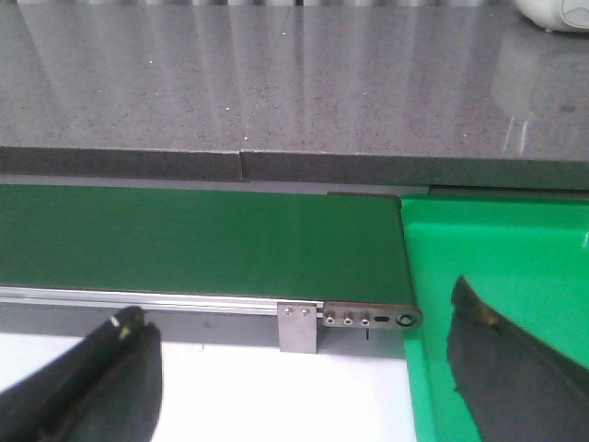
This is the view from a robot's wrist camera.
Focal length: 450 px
How far does the TCP still need to travel forward to reach the level of the bright green bin at pixel (497, 276)? Tell me briefly.

33.7 cm or so.

Should the end effector go left or right so it's aligned with the bright green bin at pixel (497, 276)? Tell me briefly.

From what I can see, right.

